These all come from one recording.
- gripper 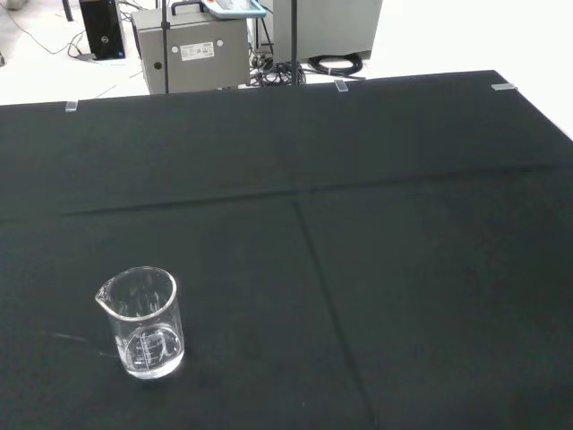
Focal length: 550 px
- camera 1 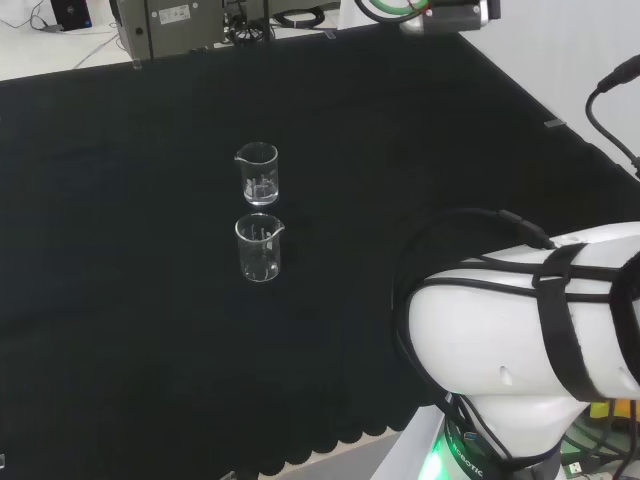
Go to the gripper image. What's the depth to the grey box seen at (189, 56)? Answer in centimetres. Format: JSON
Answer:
{"estimate_cm": 207.8}
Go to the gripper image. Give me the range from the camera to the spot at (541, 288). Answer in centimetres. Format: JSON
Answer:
{"estimate_cm": 66.6}
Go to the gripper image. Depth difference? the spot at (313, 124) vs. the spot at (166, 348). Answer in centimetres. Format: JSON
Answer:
{"estimate_cm": 42.0}
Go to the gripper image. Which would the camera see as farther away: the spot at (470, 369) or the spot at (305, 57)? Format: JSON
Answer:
{"estimate": "spot at (305, 57)"}
